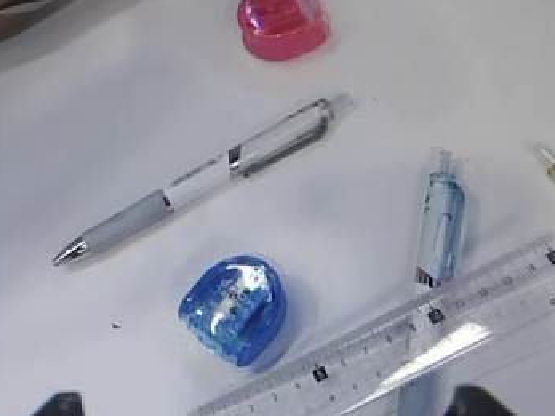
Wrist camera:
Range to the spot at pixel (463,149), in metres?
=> Depth: 0.343 metres.
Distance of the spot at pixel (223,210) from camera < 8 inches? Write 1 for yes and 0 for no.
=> 0
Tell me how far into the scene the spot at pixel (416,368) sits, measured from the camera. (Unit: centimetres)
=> It's roughly 29.7 centimetres from the lens.
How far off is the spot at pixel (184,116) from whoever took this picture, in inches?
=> About 14.6 inches from the camera.
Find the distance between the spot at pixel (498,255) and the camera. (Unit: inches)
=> That's 12.6 inches.
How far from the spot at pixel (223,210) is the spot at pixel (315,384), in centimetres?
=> Around 8.9 centimetres, point to point.
